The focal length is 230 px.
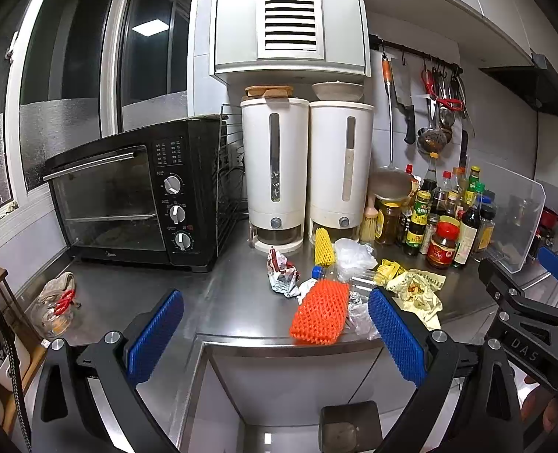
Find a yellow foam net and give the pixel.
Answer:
(322, 242)

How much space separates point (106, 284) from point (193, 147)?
16.52 inches

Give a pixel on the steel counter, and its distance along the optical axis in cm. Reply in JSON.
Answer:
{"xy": [218, 305], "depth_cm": 42.8}

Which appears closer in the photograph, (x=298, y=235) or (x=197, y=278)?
(x=197, y=278)

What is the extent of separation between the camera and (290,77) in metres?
0.58

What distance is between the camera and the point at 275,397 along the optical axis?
0.51 metres

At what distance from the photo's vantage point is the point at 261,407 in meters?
0.56

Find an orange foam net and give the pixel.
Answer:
[321, 312]

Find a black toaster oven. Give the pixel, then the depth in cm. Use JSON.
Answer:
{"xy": [130, 194], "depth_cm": 43.7}

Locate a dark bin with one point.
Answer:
(350, 426)

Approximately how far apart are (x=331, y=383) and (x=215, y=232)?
1.627 ft

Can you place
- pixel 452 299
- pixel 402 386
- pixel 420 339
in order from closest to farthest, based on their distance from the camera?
pixel 420 339, pixel 452 299, pixel 402 386

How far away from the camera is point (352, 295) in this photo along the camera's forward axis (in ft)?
1.31

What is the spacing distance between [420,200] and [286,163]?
0.37 meters

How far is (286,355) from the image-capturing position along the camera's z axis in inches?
13.80

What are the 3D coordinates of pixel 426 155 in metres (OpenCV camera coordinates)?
(0.523, -0.250, 0.653)

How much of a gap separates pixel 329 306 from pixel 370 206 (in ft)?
1.26

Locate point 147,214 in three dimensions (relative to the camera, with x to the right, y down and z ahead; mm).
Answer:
(-300, -28, 458)

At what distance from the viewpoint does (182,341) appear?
33.9 cm

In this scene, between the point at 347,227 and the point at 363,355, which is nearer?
the point at 363,355

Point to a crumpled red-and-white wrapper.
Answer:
(281, 272)

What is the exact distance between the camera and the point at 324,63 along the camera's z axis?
0.48 metres

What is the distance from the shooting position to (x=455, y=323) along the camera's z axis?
0.34 m
